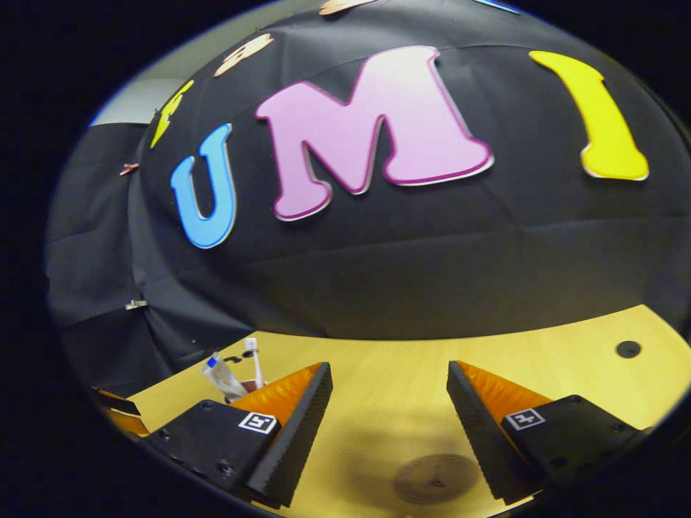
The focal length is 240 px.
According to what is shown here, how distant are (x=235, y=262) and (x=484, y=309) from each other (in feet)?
1.78

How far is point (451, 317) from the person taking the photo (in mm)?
358

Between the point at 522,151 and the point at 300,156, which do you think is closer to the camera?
the point at 522,151

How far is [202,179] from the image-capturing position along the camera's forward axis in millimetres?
478

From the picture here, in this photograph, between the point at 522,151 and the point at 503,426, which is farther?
the point at 522,151

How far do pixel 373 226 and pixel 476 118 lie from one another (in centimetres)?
24.6

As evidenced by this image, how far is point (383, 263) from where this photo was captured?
1.207 ft

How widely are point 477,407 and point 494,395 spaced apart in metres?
0.01

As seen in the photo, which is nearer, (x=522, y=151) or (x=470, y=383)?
(x=470, y=383)

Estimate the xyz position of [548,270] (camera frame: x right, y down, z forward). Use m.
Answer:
(0.302, 0.018, 0.252)

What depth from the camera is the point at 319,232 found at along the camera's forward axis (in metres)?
0.39

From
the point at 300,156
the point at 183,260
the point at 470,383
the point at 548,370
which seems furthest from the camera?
the point at 183,260

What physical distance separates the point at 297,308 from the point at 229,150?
0.43m

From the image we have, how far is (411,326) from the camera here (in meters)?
0.40

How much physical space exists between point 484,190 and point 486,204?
2.3 centimetres

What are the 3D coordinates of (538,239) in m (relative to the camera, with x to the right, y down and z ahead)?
(0.271, -0.035, 0.247)

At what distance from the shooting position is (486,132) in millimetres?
232

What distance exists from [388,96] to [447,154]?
0.14 meters

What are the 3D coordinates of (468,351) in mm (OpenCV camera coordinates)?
(204, 180, 329)

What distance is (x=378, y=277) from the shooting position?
38.2 centimetres

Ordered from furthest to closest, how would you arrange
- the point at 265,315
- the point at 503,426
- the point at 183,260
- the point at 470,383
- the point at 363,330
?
1. the point at 183,260
2. the point at 265,315
3. the point at 363,330
4. the point at 470,383
5. the point at 503,426

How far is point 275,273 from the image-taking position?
47.8cm

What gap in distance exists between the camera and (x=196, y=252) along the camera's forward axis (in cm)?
61.2
